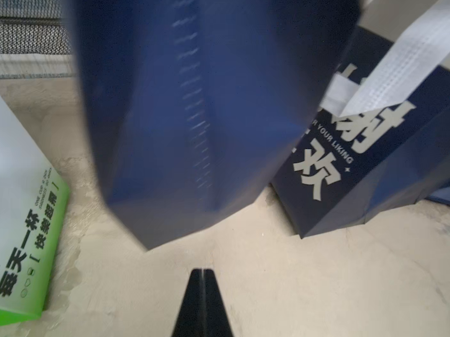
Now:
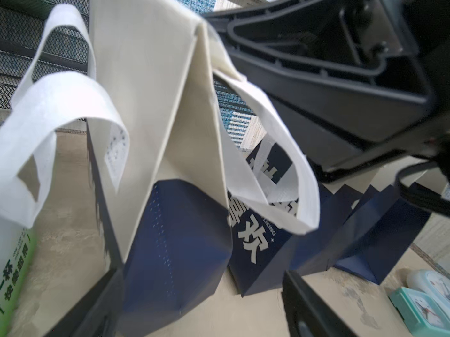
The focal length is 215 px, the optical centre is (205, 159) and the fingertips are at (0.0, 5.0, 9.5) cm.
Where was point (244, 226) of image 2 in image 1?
[303, 155]
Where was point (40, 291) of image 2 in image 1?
[80, 236]
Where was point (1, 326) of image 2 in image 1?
[39, 273]
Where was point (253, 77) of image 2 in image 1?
out of view
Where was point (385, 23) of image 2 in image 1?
out of view
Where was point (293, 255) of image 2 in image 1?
[375, 188]
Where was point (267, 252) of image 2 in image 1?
[338, 186]
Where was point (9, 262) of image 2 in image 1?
[31, 212]
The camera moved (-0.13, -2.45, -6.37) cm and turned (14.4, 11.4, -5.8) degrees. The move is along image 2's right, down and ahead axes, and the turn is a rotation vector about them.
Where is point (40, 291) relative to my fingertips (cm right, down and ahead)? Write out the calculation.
In image 1: (80, 236)
Lens distortion: small
With the camera's turn undone = (80, 236) rotated by (-14.4, -11.4, 5.8) degrees = (-24, 305)
Parallax in x = -24 − 40 = -64 px
Pixels from centre = -24 − 205 = -229 px
Depth = (focal length × move right − pixels from centre × move ahead) ÷ parallax = (215 × (-0.13) − (-229) × (-6.37)) ÷ (-64) = (-27.95 − 1458.73) ÷ (-64) = -1486.68 ÷ (-64) = 23.2 cm
Right of the camera ≈ -17.7 cm
Down from the camera ≈ 13.4 cm
Offset = (right, down, depth) − fingertips = (-17.7, 13.4, 23.2) − (0.0, 5.0, 9.5) = (-17.7, 8.4, 13.7) cm
Between the fingers? no
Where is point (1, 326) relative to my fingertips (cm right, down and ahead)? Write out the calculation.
In image 1: (39, 273)
Lens distortion: small
With the camera's turn undone = (39, 273) rotated by (-14.4, -11.4, 5.8) degrees = (-115, 368)
Parallax in x = -115 − 1 = -116 px
Pixels from centre = -115 − 205 = -320 px
Depth = (focal length × move right − pixels from centre × move ahead) ÷ parallax = (215 × (-0.13) − (-320) × (-6.37)) ÷ (-116) = (-27.95 − 2038.4) ÷ (-116) = -2066.35 ÷ (-116) = 17.8 cm
Right of the camera ≈ -16.9 cm
Down from the camera ≈ 13.0 cm
Offset = (right, down, depth) − fingertips = (-16.9, 13.0, 17.8) − (0.0, 5.0, 9.5) = (-16.9, 8.0, 8.3) cm
Between the fingers? no
